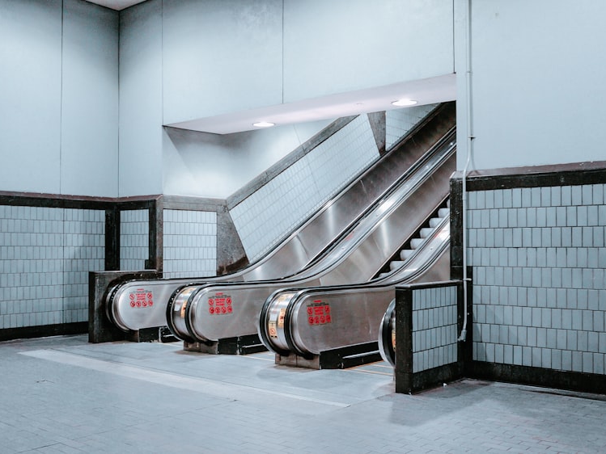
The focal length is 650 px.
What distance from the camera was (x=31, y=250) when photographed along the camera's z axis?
8393 mm

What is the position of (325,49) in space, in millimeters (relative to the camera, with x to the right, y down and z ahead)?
(237, -1857, 6787)

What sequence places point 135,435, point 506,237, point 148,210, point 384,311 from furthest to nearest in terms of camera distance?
point 148,210, point 384,311, point 506,237, point 135,435

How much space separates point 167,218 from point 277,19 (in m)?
3.07

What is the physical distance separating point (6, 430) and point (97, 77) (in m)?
5.98

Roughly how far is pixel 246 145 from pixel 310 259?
6.53 ft

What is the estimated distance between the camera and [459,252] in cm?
586

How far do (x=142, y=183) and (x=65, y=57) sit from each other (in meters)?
1.94

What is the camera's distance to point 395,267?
904 cm

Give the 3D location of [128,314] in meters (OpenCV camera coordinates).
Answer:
(-2.18, 1.09, 8.11)

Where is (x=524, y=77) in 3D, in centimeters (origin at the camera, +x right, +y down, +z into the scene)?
(190, -128, 554)

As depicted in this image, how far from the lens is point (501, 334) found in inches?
221

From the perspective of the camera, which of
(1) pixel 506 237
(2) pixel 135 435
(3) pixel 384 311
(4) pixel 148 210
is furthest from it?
(4) pixel 148 210

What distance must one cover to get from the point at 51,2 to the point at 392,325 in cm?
626

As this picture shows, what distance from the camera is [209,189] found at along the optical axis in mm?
9279

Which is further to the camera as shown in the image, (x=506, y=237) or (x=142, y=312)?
(x=142, y=312)

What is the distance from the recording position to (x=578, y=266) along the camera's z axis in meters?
5.22

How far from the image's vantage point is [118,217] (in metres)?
9.23

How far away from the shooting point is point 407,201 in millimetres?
9822

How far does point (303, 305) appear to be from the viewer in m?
6.43

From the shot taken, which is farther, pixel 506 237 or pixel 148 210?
pixel 148 210

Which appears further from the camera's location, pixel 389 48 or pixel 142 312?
pixel 142 312

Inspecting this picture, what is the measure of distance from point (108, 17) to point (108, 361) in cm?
500
